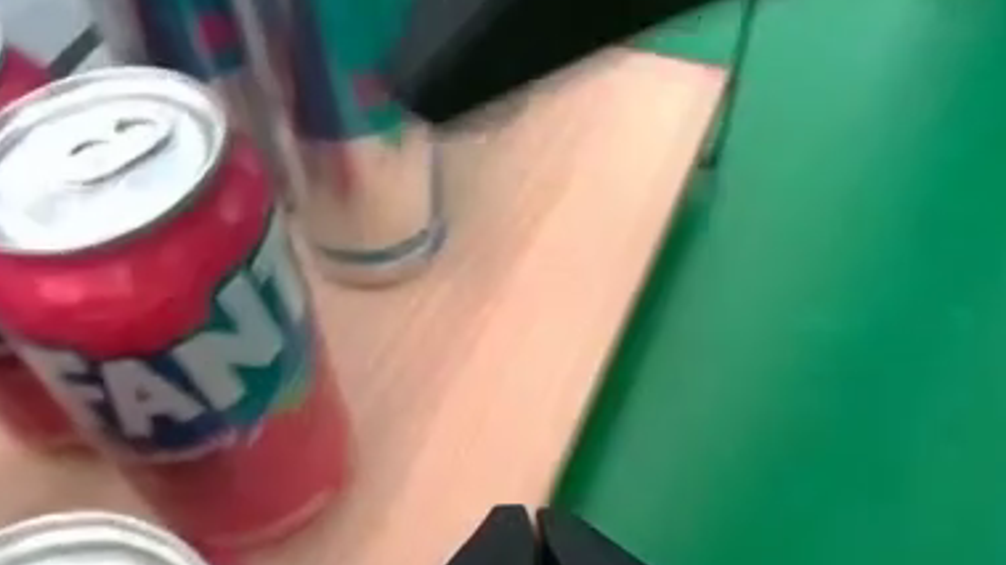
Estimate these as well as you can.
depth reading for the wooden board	286 mm
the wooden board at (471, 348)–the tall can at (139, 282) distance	141 mm
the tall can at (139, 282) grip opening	60 mm
